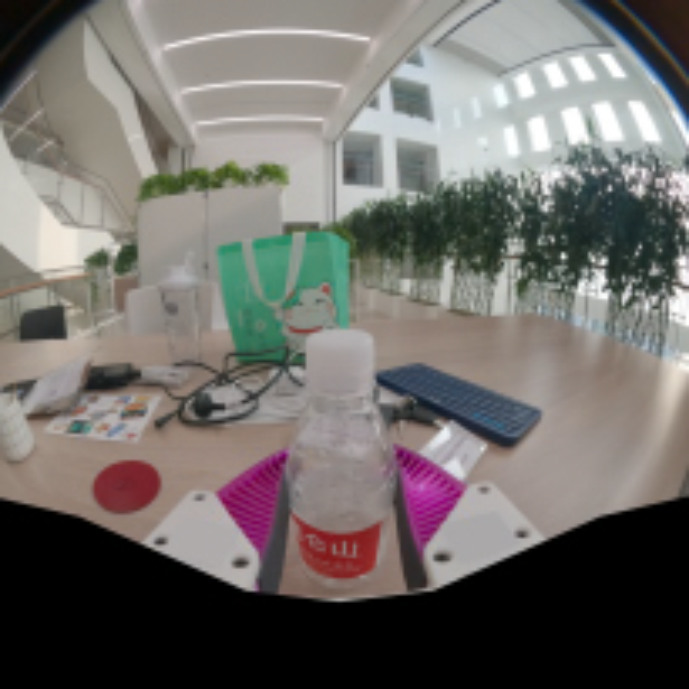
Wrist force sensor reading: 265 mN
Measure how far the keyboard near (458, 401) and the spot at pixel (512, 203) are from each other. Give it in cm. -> About 250.4 cm.
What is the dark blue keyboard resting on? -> The wooden table
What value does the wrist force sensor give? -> 265 mN
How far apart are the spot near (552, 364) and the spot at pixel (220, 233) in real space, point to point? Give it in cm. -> About 274.8 cm.
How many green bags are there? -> One
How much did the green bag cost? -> The photo doesn't show what the bag cost, so I can't tell.
